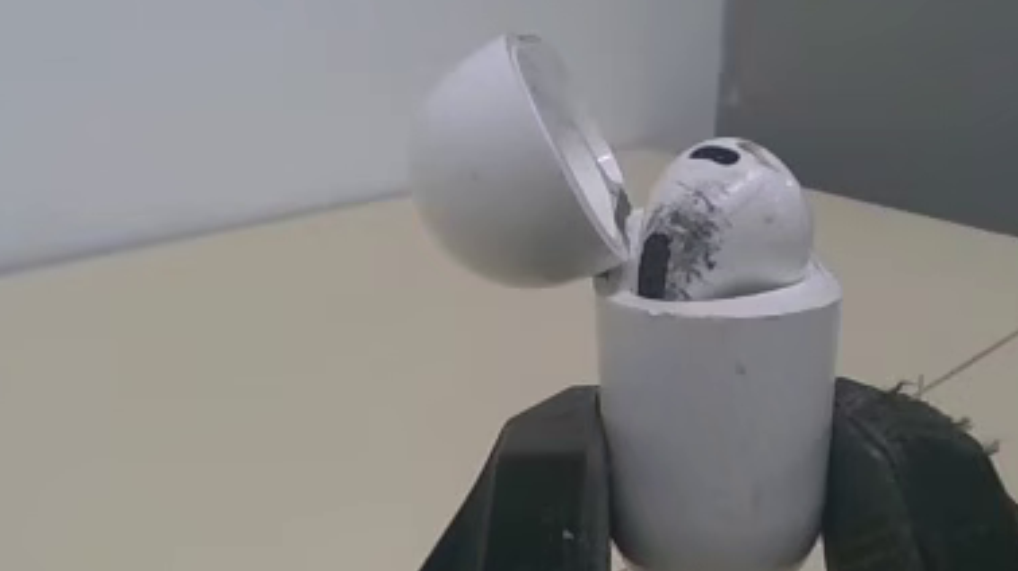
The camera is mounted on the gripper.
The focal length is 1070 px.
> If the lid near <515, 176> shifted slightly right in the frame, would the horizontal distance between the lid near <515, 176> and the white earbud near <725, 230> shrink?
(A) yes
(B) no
A
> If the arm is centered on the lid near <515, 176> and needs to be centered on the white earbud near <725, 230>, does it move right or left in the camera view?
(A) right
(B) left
A
